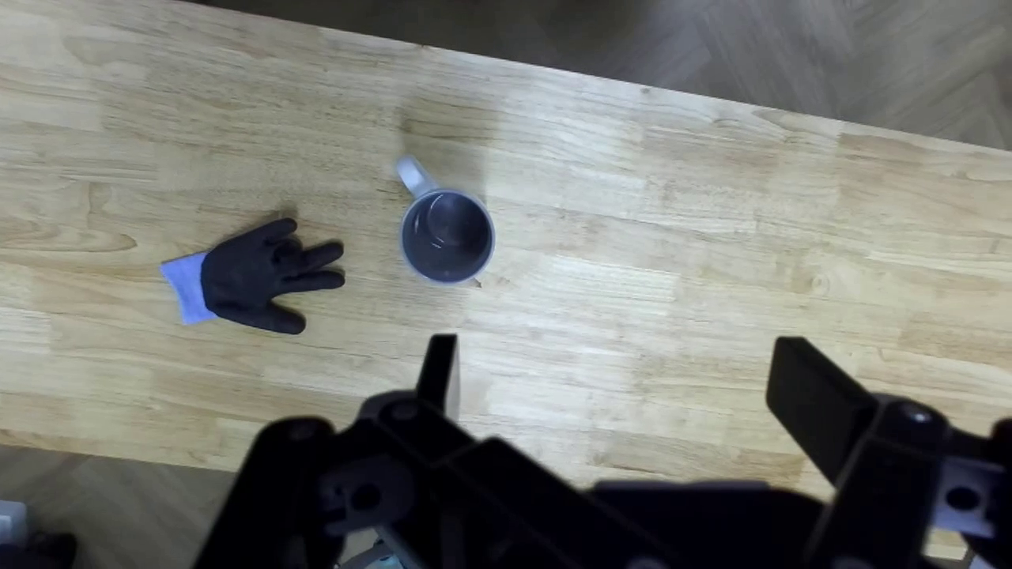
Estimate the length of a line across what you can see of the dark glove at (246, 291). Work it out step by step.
Actual size: about 19.0 cm
Edges: (181, 317), (341, 255)
Size in the image = sqrt((341 - 181)^2 + (317 - 255)^2) = 172 px
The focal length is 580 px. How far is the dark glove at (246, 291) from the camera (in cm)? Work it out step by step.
Depth = focal length * actual size / size in the image = 580 * 19.0 / 172 = 64.1 cm
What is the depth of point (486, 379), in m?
0.677
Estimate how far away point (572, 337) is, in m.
0.666
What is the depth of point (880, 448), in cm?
9.7
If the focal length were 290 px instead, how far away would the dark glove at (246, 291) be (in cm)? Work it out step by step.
Depth = focal length * actual size / size in the image = 290 * 19.0 / 172 = 32.0 cm
